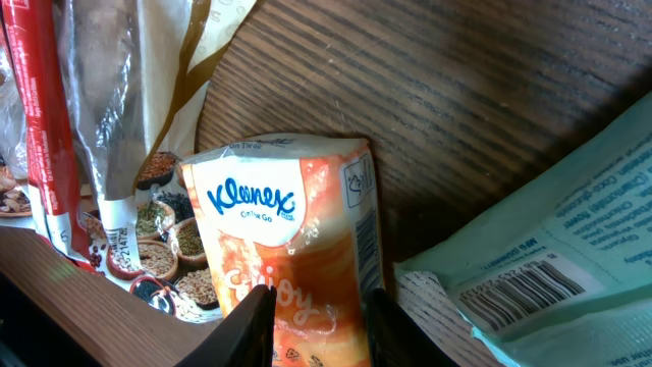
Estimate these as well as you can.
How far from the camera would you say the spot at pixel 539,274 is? about 0.070 m
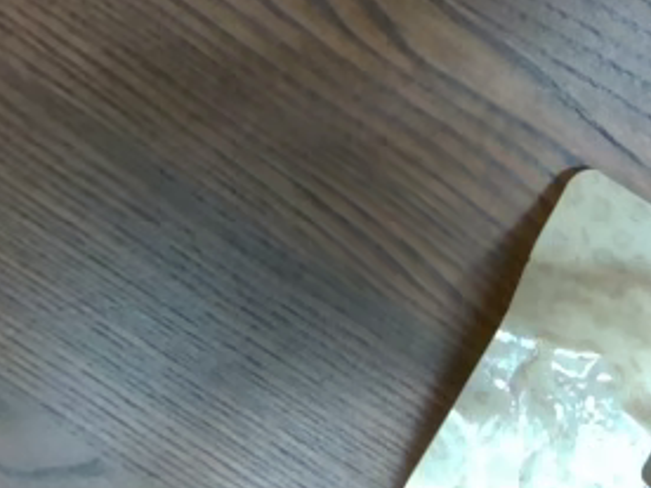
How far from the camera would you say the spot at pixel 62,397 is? about 0.225 m
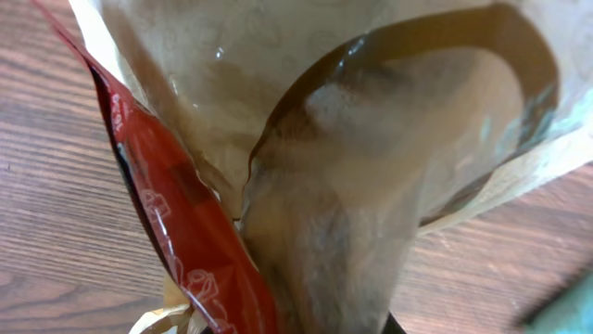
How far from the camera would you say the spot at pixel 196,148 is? about 0.112 m
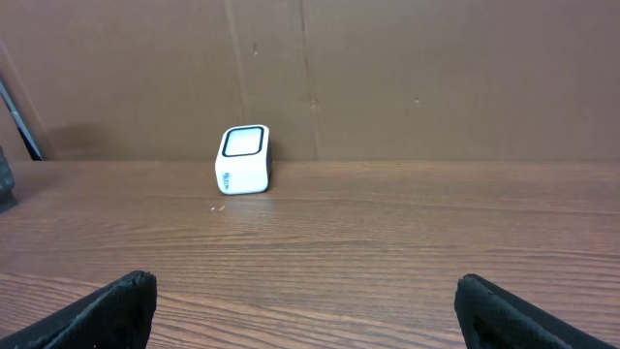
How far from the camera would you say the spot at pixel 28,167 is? about 0.827 m
